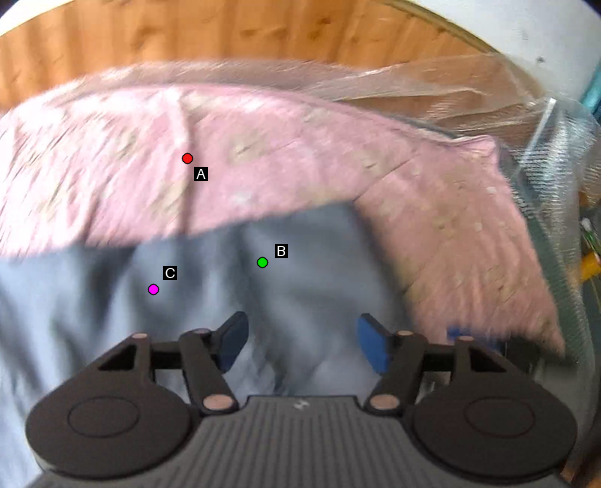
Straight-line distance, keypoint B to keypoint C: 9.4 cm.
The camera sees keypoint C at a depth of 19.8 cm.
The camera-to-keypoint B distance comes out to 22.8 cm.
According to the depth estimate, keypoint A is 26.2 cm from the camera.
